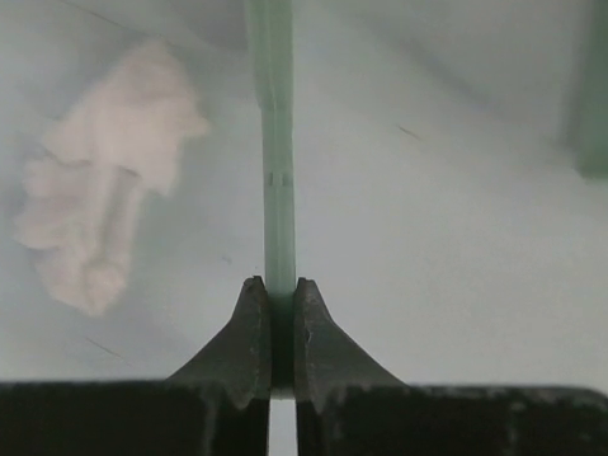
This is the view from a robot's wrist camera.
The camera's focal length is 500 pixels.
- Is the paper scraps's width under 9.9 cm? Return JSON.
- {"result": true}
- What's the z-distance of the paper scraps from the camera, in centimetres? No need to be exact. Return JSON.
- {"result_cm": 25}
